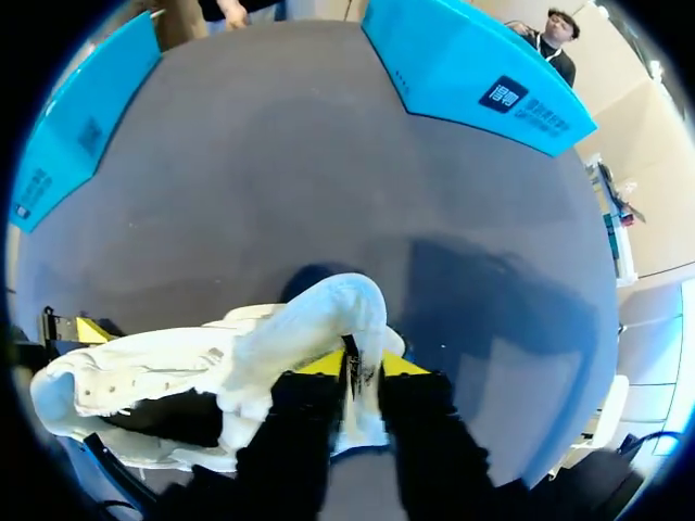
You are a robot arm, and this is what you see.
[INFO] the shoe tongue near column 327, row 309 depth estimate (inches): 4.5
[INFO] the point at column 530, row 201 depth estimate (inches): 9.6
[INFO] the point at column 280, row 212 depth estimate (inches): 6.4
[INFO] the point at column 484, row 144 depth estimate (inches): 9.4
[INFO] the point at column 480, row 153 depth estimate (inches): 9.1
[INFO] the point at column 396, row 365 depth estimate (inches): 3.8
